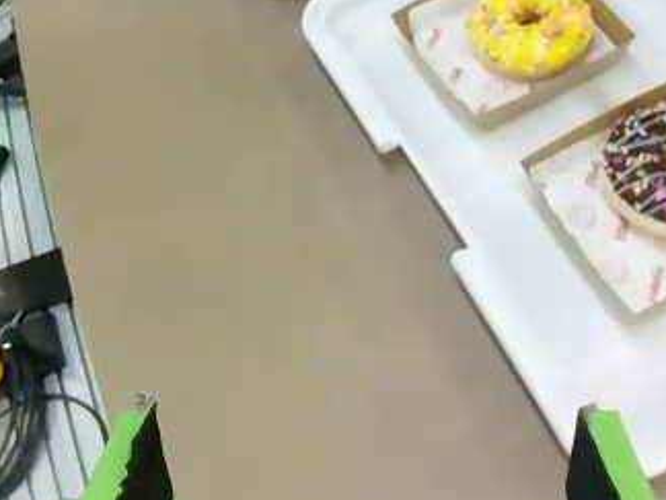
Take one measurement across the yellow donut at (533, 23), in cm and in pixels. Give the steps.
Real size ≈ 9.4 cm
Edge pixels: (469, 27), (593, 27)
Apparent size = 593 − 469 = 124 px
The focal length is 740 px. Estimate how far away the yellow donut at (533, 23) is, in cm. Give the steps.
Depth = focal length × real size / apparent size = 740 × 9.4 / 124 = 56.1 cm
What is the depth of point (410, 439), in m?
0.433
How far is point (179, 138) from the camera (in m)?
0.602
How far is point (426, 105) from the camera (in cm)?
55.1
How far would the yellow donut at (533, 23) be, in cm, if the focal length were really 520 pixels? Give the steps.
Depth = focal length × real size / apparent size = 520 × 9.4 / 124 = 39.4 cm
